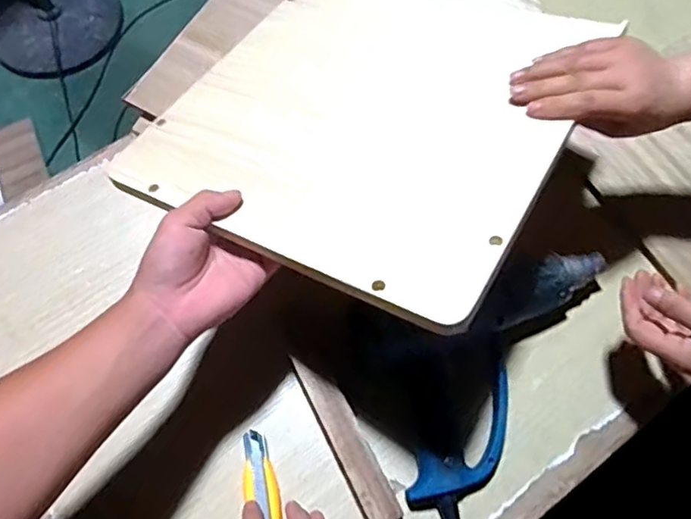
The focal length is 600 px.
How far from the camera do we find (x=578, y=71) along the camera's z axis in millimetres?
493

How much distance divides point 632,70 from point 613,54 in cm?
2.4

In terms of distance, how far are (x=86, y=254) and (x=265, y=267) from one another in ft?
0.92

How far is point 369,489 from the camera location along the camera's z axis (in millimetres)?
556

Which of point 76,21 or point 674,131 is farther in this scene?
point 76,21

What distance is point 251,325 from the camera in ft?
2.07

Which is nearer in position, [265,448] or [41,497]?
[41,497]

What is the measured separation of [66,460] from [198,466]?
209 mm

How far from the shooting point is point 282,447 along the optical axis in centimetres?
59.3

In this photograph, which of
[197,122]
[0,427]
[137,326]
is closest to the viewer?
[0,427]

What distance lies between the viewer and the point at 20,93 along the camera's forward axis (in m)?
1.78

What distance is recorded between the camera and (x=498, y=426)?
1.955 ft

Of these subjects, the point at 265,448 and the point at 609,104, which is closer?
the point at 609,104

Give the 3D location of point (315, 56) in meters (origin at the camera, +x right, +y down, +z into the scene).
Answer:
(-0.033, -0.220, 0.635)

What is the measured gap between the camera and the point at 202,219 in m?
0.47

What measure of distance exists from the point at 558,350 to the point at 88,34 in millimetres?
1785

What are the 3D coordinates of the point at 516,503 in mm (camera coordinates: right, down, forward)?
(158, 226, 590)

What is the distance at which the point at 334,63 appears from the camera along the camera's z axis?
2.082 feet

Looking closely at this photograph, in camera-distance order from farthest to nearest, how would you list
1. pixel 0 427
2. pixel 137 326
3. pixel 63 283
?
pixel 63 283
pixel 137 326
pixel 0 427

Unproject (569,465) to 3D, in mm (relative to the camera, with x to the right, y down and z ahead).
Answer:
(213, 196, 604)

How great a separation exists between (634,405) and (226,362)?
1.349 ft

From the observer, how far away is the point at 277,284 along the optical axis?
2.098ft

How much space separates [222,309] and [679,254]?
50.0cm
